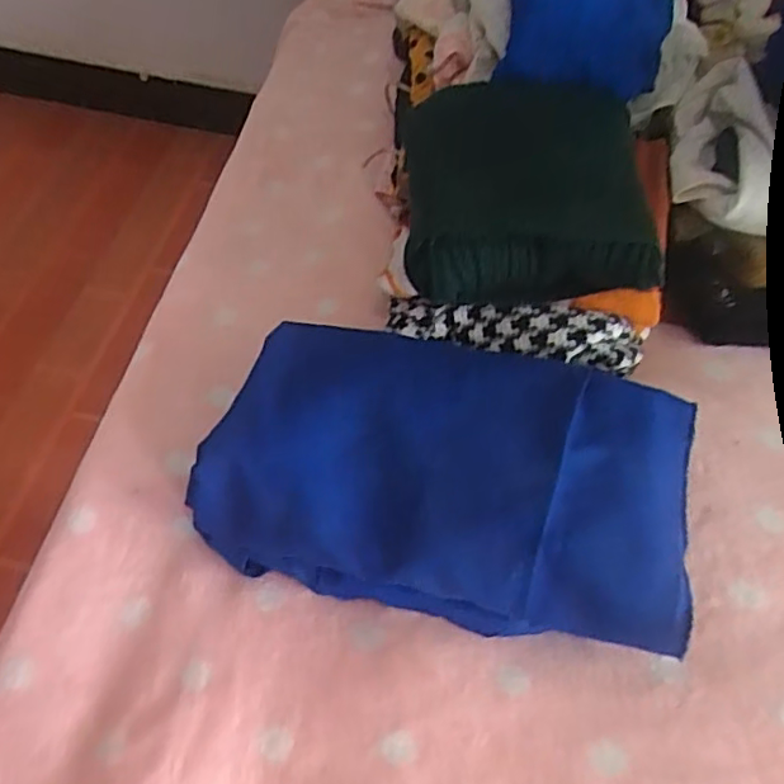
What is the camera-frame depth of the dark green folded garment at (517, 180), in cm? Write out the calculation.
Opposite edges: (404, 252), (661, 252)
Real span across the line of sight ≈ 21.2 cm
Apparent span = 661 − 404 = 257 px
Focal length ≈ 720 px
Distance from the camera = focal length × real span ÷ apparent span = 720 × 21.2 ÷ 257 = 59.4 cm
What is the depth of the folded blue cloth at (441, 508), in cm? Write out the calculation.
Opposite edges: (197, 447), (688, 533)
Real span across the line of sight ≈ 37.9 cm
Apparent span = √((688 − 197)² + (533 − 447)²) = 498 px
Distance from the camera = focal length × real span ÷ apparent span = 720 × 37.9 ÷ 498 = 54.8 cm
